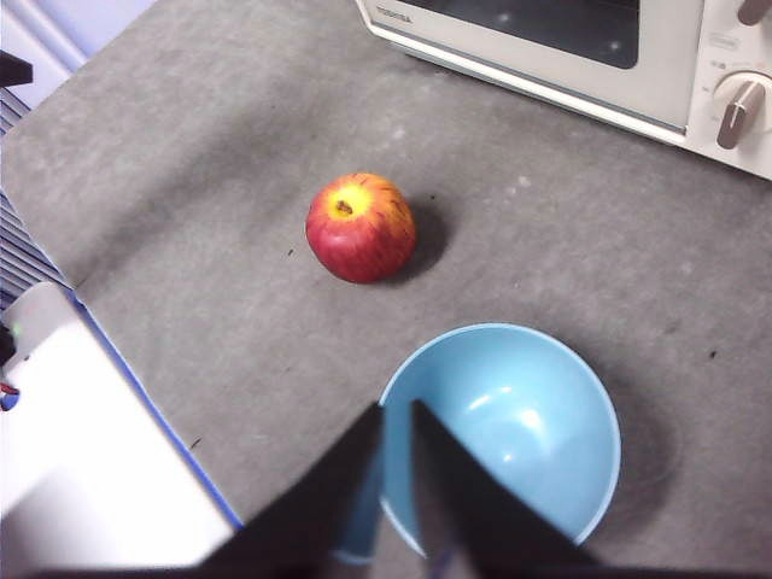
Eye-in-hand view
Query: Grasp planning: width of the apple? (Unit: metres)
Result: 0.071
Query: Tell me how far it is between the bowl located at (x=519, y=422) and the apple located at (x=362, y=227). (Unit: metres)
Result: 0.154
